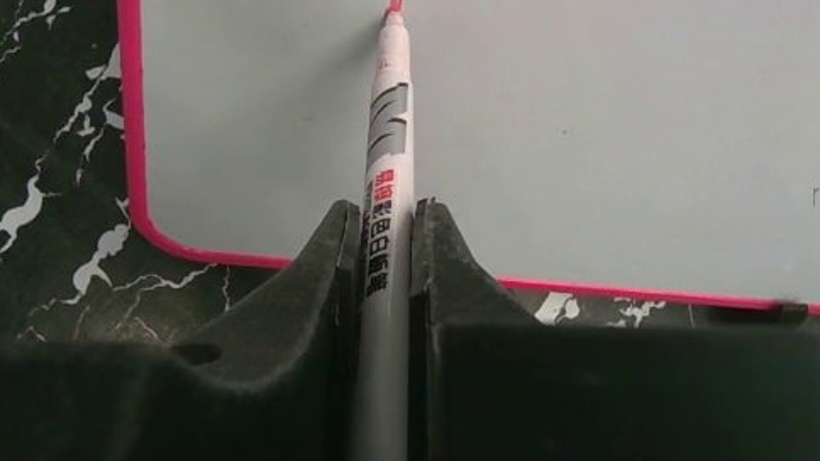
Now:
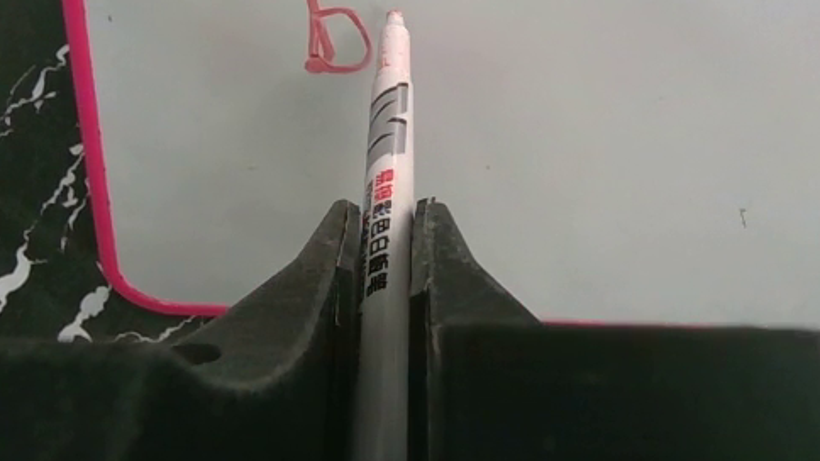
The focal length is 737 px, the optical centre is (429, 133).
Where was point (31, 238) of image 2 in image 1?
[43, 168]
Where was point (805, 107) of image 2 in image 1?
out of view
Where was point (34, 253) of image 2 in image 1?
[47, 185]
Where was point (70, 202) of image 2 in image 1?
[86, 131]
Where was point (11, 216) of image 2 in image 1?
[20, 142]
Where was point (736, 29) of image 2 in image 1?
out of view
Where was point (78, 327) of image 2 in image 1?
[95, 267]
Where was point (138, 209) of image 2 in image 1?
[176, 154]
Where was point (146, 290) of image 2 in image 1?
[172, 236]
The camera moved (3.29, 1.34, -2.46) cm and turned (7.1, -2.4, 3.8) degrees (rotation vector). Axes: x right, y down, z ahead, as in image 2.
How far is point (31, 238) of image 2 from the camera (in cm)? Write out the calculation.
In image 1: (43, 168)
Lens distortion: small
Corrected for the turn = (43, 168) rotated by (-7.1, 2.4, -3.8) degrees = (82, 283)
Disparity in x = 82 - 31 = 51 px
Pixels from centre = 82 - 429 = -347 px
Depth = (focal length * move right - pixels from centre * move ahead) / disparity = (737 * 3.29 - (-347) * (-2.46)) / 51 = (2424.73 - 853.62) / 51 = 1571.11 / 51 = 30.8 cm
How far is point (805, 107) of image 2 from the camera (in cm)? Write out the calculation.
In image 1: out of view, so can't triangulate
Depth by eye ≈ 25.0 cm
